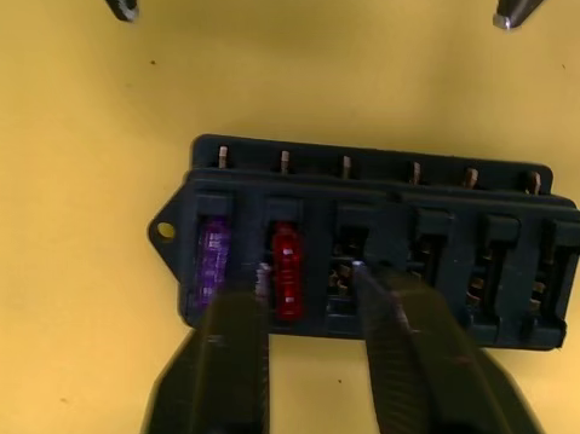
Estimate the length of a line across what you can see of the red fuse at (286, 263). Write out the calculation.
True size ≈ 2.1 cm
Opposite edges: (285, 222), (288, 319)
Size in the image = sqrt((288 - 285)^2 + (319 - 222)^2) = 97 px
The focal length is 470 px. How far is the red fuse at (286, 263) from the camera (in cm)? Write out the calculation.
Depth = focal length * true size / size in the image = 470 * 2.1 / 97 = 10.2 cm
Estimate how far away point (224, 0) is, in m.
0.113
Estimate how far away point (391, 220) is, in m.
0.102
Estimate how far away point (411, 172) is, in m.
0.109
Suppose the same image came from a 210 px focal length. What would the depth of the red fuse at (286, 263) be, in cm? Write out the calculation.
Depth = focal length * true size / size in the image = 210 * 2.1 / 97 = 4.5 cm
